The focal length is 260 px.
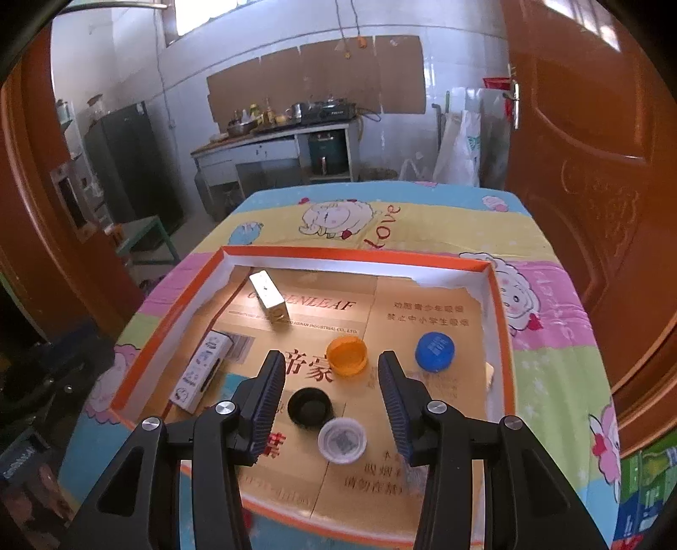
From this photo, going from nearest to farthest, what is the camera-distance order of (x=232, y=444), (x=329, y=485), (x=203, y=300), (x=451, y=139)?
(x=232, y=444), (x=329, y=485), (x=203, y=300), (x=451, y=139)

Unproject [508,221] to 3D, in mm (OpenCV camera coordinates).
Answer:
(262, -103, 320)

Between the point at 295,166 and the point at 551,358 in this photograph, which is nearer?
the point at 551,358

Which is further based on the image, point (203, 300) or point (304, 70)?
point (304, 70)

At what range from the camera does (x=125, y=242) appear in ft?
3.673

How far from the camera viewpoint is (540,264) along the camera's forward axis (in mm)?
245

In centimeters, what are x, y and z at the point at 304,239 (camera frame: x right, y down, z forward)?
(-4.0, -6.7, 34.2)

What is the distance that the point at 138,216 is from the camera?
6.266 feet

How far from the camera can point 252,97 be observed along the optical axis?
5.403 ft

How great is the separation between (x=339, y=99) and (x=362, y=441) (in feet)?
5.767

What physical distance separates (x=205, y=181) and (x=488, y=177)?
2002mm

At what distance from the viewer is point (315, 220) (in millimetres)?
373

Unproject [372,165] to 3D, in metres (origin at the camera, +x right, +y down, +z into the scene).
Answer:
(0.297, -0.970, 1.859)

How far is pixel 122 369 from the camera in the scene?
0.211 metres

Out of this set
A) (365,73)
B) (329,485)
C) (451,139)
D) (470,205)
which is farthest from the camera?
(365,73)

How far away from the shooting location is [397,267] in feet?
0.805

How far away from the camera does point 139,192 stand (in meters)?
1.859

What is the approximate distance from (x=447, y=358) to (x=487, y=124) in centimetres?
167.3

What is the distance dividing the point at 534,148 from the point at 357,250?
0.759 meters

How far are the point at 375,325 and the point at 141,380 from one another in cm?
22.4

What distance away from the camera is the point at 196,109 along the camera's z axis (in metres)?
1.749

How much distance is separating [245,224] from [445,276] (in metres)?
0.320

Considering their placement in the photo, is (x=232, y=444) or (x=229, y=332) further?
(x=229, y=332)
